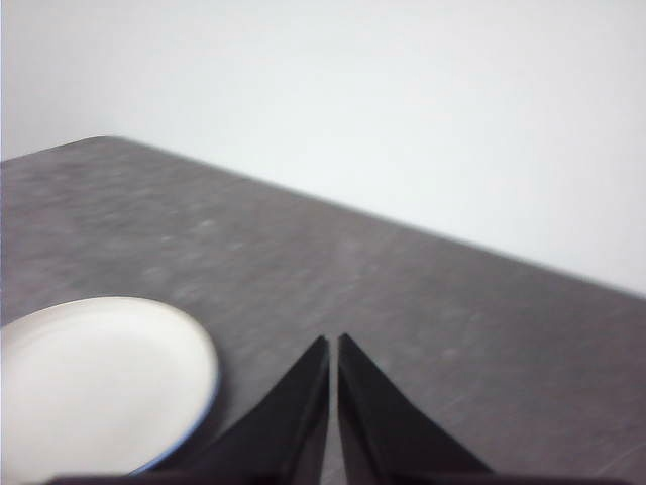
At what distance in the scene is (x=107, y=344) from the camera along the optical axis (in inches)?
17.86

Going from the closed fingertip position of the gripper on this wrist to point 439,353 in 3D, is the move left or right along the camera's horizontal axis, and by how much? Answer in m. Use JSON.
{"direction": "right", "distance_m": 0.121}

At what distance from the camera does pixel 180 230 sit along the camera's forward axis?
680 millimetres

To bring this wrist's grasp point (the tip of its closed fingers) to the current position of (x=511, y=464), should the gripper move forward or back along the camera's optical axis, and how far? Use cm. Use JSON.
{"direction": "forward", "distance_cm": 27.8}

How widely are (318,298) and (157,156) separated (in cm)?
54.1

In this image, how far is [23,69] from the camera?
1.001m

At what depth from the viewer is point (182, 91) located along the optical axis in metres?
0.856

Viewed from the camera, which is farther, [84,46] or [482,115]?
[84,46]

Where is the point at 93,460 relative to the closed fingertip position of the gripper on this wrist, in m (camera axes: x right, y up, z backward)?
(-0.182, -0.138, -0.225)

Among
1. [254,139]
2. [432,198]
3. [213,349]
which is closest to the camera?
[213,349]

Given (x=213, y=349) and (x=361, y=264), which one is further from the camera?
(x=361, y=264)

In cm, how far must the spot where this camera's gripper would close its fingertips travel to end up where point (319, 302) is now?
44.9

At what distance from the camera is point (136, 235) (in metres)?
0.653

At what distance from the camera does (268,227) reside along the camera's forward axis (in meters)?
0.723

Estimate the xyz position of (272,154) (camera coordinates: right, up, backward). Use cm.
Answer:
(-10.9, 16.0, -83.7)

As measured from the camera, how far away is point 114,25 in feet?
2.795

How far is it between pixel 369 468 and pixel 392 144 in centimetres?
68.9

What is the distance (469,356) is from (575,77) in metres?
0.384

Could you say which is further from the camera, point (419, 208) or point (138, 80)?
point (138, 80)

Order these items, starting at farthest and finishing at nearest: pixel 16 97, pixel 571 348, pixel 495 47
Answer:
pixel 16 97, pixel 495 47, pixel 571 348

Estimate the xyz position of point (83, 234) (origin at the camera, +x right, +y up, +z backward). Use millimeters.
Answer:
(-345, 9, -638)

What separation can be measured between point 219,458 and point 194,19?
0.848 meters

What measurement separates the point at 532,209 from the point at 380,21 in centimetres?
35.6

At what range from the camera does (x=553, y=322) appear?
1.942 feet

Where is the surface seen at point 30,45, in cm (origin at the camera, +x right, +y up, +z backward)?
(-63.5, 41.3, -96.1)

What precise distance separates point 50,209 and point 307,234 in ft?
1.265

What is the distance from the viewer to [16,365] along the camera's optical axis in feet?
1.353
